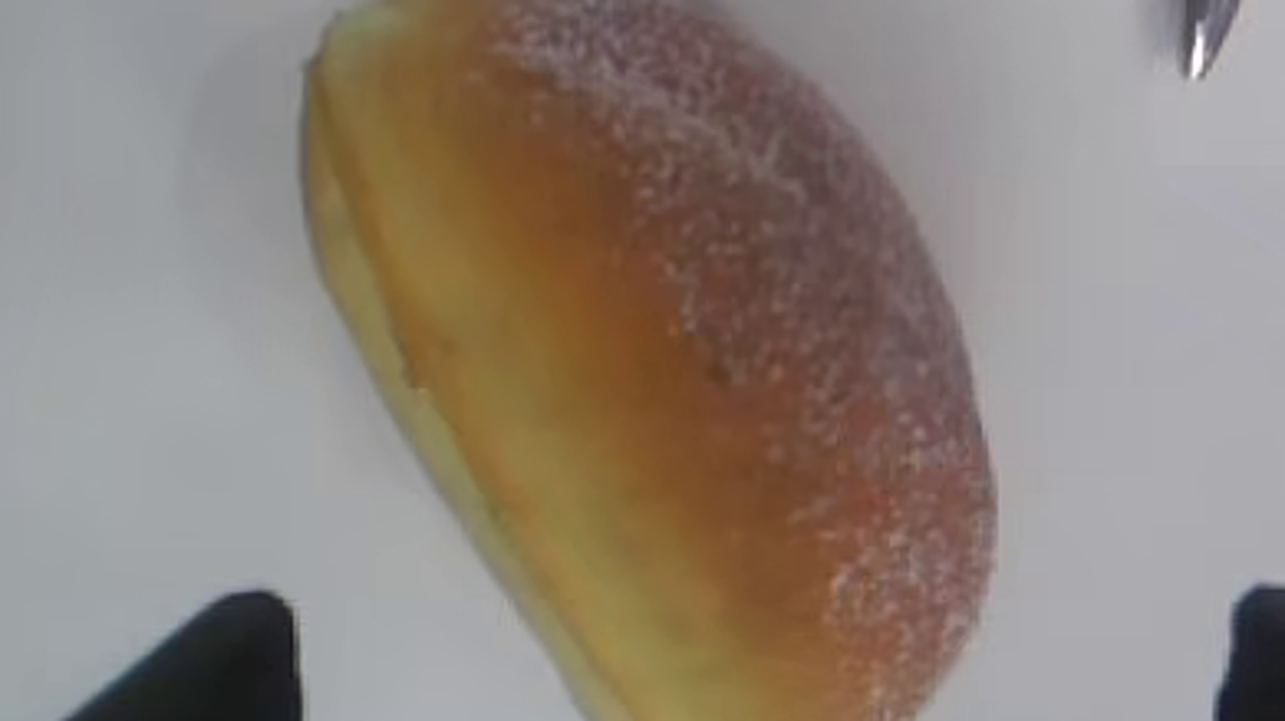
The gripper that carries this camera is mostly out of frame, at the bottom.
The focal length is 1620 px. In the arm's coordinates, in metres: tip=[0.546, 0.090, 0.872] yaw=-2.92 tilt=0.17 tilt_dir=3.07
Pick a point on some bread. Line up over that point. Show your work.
Bread: at (640, 294)
Where the gripper would land: (685, 416)
Offset right in the picture ≈ -0.004 m
Offset up in the picture ≈ 0.012 m
Picture right, in the arm's axes = (cos(yaw), sin(yaw)) = (cos(-2.92), sin(-2.92)) = (-0.976, -0.220)
Picture up, in the arm's axes = (-sin(yaw), cos(yaw)) = (0.220, -0.976)
Move = offset right × picture right + offset up × picture up = -0.004 × (-0.976, -0.220) + 0.012 × (0.220, -0.976) = (0.007, -0.011) m
Target = tip + move = (0.546, 0.090) + (0.007, -0.011) = (0.553, 0.079) m
Length of the move = √(0.007² + (-0.011)²) = 0.013 m
Lined up before the move (within 0.02 m)? 0.013 < 0.02, so yes
